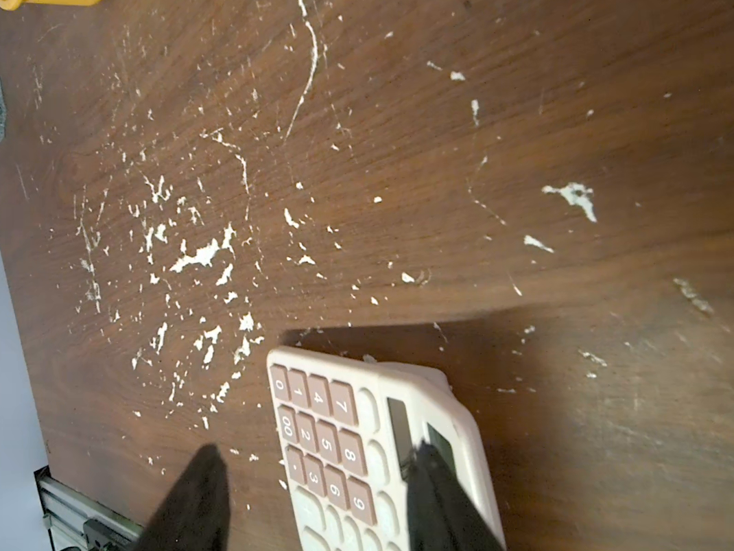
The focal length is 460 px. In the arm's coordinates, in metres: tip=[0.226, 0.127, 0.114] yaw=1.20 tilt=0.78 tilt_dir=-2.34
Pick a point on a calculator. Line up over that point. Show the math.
Calculator: pixel (357, 410)
Spot straight below the gripper: (508, 318)
Error right in the image ≈ -0.055 m
Error up in the image ≈ -0.050 m
Image right, in the arm's axes = (cos(yaw), sin(yaw)) = (cos(1.20), sin(1.20)) = (0.362, 0.932)
Image up, in the arm's axes = (-sin(yaw), cos(yaw)) = (-0.932, 0.362)
Move = error right × image right + error up × image up = -0.055 × (0.362, 0.932) + (-0.050) × (-0.932, 0.362) = (0.027, -0.069) m
New position = tip + move = (0.226, 0.127) + (0.027, -0.069) = (0.253, 0.058) m
Length of the move = √(0.027² + (-0.069)²) = 0.074 m
Lined up before the move (within 0.02 m)? 0.074 ≥ 0.02, so no
